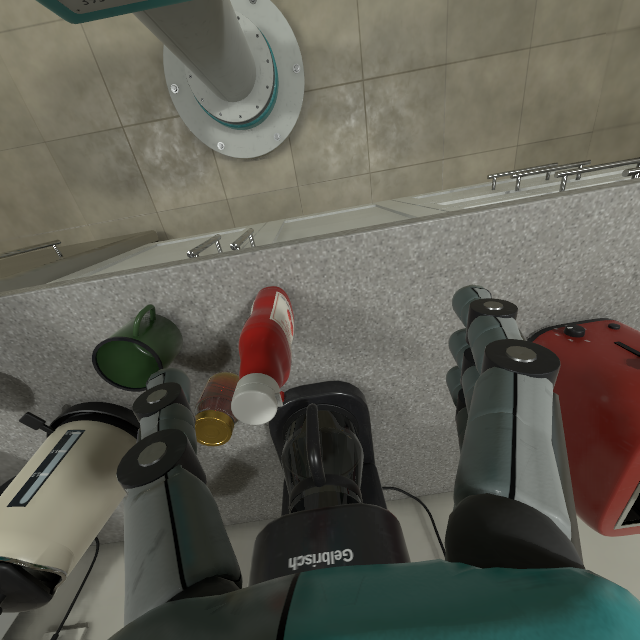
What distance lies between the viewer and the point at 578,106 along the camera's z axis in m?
1.09

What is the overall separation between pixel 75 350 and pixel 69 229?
1.12 m

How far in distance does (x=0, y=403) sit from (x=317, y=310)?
56.4cm

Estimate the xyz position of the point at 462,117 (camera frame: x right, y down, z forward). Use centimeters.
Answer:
(55.8, -79.3, 108.8)

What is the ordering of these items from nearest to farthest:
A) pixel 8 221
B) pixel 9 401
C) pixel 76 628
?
pixel 9 401 → pixel 76 628 → pixel 8 221

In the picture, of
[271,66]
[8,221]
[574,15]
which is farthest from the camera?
[8,221]

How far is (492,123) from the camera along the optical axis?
3.615 ft

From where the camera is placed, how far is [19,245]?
1214mm

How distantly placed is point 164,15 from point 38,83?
0.98 metres

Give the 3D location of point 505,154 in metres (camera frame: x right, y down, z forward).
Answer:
(0.769, -0.686, 1.153)

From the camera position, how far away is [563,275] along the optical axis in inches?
16.54

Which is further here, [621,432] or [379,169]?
[379,169]

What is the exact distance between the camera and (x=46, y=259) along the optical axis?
30.43 inches

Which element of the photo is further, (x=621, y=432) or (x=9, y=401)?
(x=9, y=401)

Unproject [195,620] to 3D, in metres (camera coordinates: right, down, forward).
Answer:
(-0.014, 0.035, 0.032)

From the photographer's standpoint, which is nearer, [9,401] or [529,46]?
[9,401]

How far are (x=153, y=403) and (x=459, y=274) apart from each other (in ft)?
1.38

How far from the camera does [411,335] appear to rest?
17.86 inches

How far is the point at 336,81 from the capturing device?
101.9cm

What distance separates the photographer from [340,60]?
99.4 cm

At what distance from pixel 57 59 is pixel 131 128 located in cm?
27.3

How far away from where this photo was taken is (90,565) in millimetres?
603

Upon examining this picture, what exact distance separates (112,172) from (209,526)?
1468 mm
